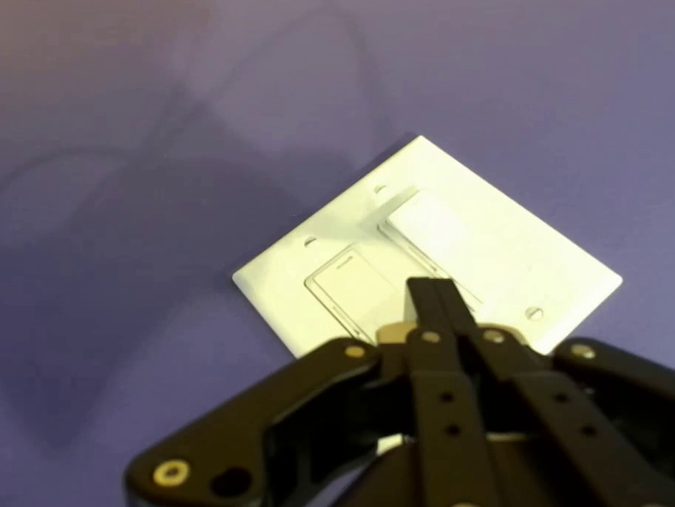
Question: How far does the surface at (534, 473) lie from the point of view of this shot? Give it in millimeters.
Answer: around 88 millimeters

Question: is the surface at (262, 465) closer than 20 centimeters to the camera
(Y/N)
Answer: Y

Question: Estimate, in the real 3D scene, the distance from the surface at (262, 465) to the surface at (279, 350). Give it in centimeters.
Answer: around 15.8 centimeters

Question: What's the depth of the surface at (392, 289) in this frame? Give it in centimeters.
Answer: around 25.1 centimeters

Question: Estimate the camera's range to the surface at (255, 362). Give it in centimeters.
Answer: around 24.4 centimeters

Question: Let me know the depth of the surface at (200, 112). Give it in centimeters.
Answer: around 30.3 centimeters

